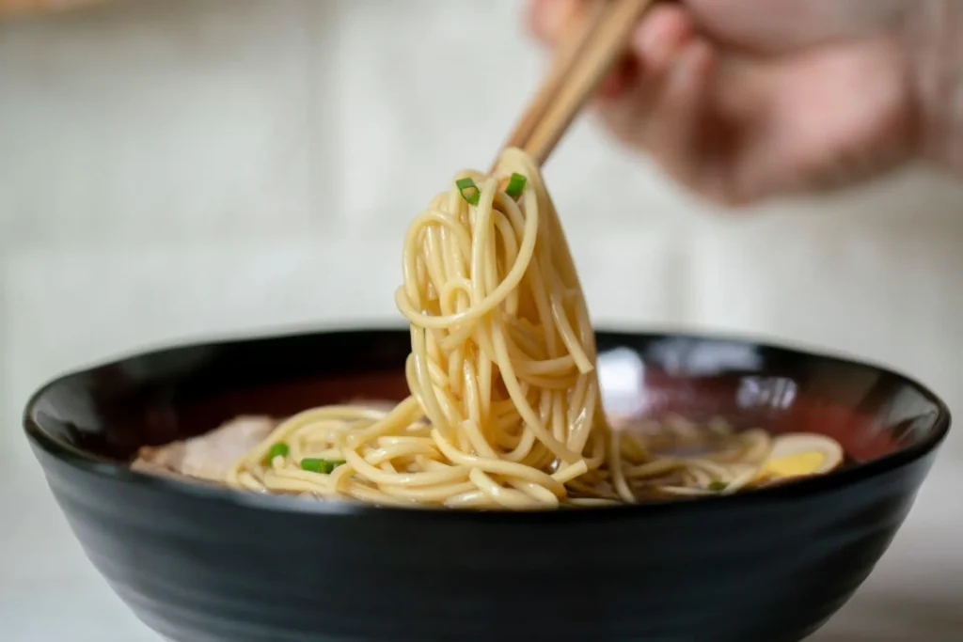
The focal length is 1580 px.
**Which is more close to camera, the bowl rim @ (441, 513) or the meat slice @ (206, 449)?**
bowl rim

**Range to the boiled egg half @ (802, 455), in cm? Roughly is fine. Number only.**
43

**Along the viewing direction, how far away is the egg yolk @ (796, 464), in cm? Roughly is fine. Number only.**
43

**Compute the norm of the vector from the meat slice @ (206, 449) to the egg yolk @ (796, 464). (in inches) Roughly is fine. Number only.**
6

